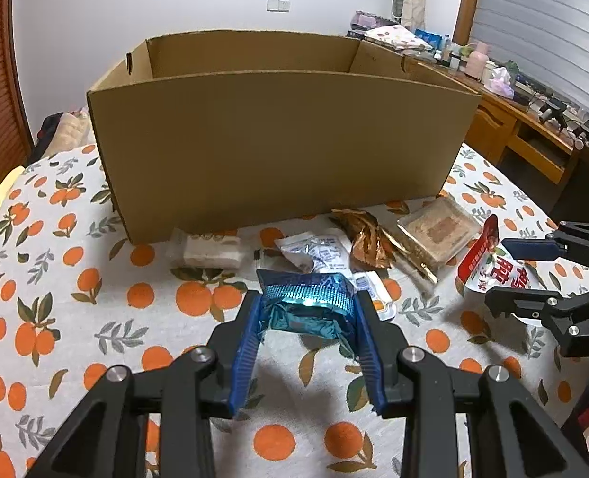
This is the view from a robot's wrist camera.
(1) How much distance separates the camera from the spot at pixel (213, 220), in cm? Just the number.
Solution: 21.0
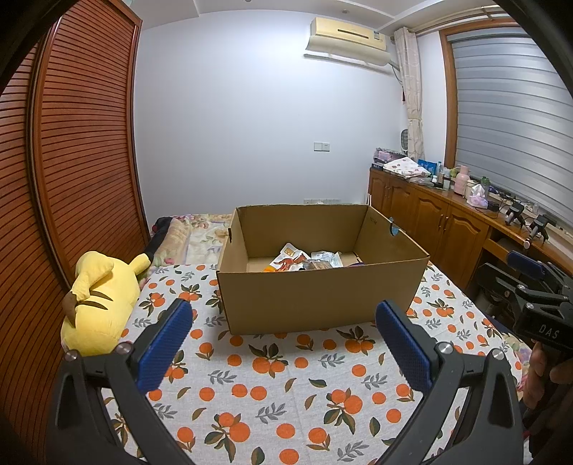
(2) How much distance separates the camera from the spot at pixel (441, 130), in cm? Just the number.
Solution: 149.4
